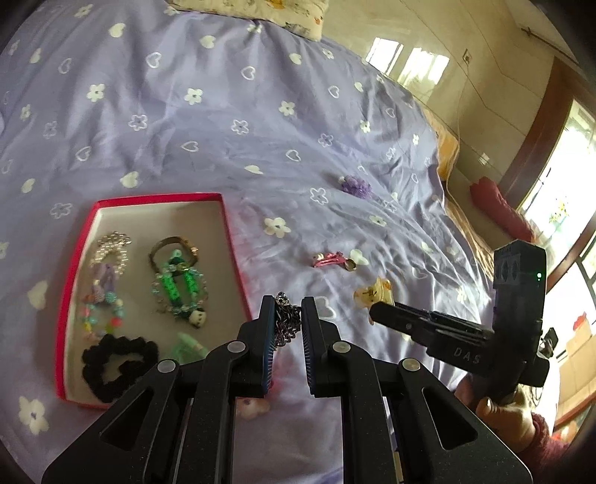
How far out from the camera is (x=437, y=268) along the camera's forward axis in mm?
441

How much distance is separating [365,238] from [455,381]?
1.028 feet

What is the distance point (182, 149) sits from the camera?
1.316ft

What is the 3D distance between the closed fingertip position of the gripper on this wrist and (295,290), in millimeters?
163

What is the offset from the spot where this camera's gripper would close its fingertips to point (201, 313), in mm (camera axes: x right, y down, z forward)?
(-86, 35, 84)

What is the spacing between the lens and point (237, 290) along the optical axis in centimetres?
25.3

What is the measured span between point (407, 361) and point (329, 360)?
0.096 ft

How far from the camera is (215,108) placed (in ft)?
1.493

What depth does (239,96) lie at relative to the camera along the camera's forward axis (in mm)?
471

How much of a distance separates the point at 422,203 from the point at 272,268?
702mm

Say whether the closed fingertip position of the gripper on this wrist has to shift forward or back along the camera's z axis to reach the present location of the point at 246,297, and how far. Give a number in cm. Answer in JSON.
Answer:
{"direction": "forward", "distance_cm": 9.7}

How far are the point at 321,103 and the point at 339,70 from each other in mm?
159

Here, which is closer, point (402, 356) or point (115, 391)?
point (115, 391)

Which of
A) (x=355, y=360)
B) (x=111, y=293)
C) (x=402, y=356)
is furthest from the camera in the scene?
(x=402, y=356)

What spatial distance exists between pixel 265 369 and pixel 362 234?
383mm

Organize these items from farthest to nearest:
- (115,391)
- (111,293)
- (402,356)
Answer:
(402,356)
(111,293)
(115,391)

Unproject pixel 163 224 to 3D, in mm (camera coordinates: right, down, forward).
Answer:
(-178, -29, 297)

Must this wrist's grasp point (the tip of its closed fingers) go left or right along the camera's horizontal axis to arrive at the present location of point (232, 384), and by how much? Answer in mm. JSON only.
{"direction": "left", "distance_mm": 18}

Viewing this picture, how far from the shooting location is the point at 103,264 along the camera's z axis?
0.656 ft

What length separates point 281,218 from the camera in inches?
14.87

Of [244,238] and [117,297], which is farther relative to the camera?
[244,238]

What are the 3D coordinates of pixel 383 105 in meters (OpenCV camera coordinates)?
(0.324, -0.468, 0.618)

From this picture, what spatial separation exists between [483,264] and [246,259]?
0.910 metres

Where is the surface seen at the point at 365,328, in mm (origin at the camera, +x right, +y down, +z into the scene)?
(101, 109, 273)

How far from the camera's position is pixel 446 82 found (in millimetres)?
863

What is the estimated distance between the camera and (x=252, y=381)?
0.065 m
